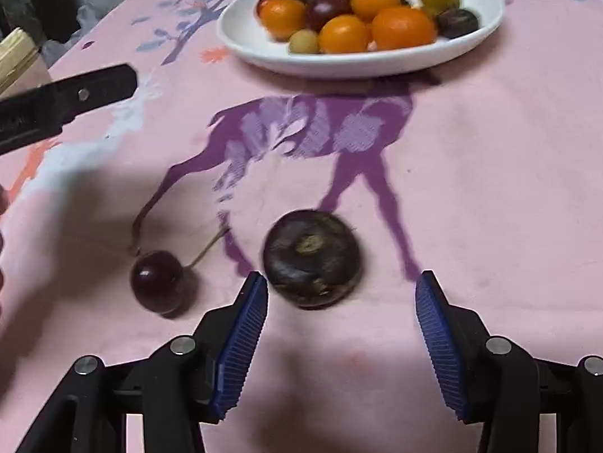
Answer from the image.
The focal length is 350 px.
If the dark purple fruit at column 324, row 5 and the dark round fruit at column 311, row 254 were towed in a line straight toward the camera, would the dark purple fruit at column 324, row 5 be in front?
Answer: no
If the camera moved only as far as the dark round fruit at column 311, row 254 is away, would it still fall short of the dark purple fruit at column 324, row 5?
Answer: yes
